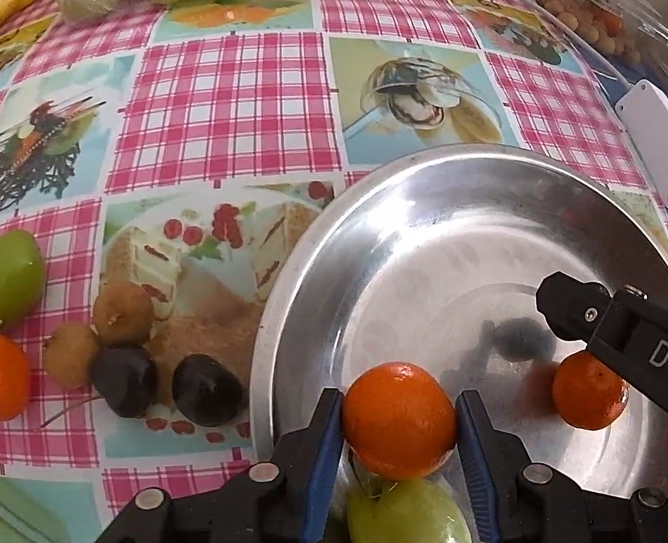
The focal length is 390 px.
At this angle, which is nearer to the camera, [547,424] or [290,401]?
[290,401]

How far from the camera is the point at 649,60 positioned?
361mm

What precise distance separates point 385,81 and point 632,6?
1.014 ft

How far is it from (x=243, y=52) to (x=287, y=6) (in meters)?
0.070

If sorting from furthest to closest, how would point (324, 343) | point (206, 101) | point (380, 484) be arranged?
1. point (206, 101)
2. point (324, 343)
3. point (380, 484)

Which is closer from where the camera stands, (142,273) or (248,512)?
(248,512)

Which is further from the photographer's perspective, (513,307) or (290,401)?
(513,307)

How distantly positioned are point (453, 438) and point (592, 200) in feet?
0.504

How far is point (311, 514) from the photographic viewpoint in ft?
0.221

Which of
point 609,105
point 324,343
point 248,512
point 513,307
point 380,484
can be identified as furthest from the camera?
point 609,105

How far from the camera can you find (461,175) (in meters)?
0.167

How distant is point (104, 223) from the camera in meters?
0.165

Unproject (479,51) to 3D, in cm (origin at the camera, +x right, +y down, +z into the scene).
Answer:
(10.6, -17.5, 25.4)

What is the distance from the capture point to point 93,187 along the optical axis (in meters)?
0.172

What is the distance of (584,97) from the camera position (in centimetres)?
26.3

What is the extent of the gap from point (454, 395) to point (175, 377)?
0.112 metres

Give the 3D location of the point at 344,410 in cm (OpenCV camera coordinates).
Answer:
(0.2, 3.9, 10.6)

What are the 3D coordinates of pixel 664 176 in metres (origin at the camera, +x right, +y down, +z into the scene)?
(0.264, -0.085, 0.226)

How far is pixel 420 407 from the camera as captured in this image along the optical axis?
99 mm

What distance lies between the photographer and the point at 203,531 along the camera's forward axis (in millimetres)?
62

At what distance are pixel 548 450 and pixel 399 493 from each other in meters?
0.089

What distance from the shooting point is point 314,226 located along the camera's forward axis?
0.459 ft

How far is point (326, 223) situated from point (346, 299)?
0.034 meters
